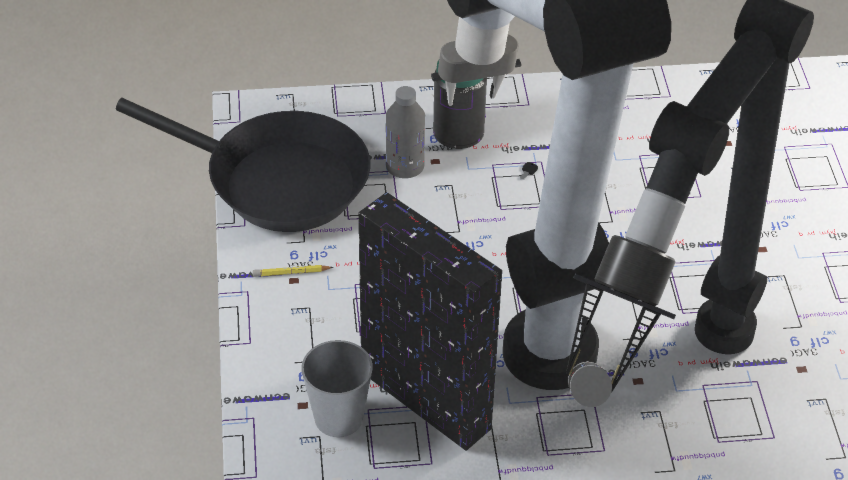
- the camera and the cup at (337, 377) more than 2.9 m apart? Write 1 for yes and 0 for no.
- 0
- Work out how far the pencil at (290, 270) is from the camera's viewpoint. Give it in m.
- Roughly 2.49 m
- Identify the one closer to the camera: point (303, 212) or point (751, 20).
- Point (751, 20)
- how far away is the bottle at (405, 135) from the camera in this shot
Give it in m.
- Roughly 2.57 m
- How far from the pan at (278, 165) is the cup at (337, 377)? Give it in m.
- Roughly 0.46 m
